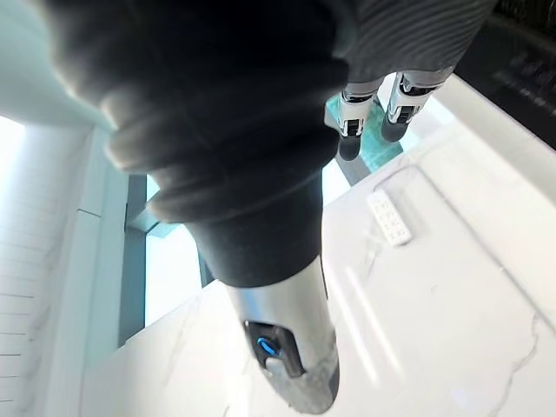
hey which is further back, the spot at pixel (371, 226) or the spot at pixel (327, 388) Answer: the spot at pixel (371, 226)
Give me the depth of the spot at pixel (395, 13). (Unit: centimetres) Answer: 5.4 centimetres
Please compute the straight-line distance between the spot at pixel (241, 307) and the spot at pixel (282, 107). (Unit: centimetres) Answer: 4.8 centimetres
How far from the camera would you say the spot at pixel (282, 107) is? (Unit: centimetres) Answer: 5.0 centimetres
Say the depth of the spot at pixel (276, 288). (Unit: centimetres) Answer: 6.2 centimetres
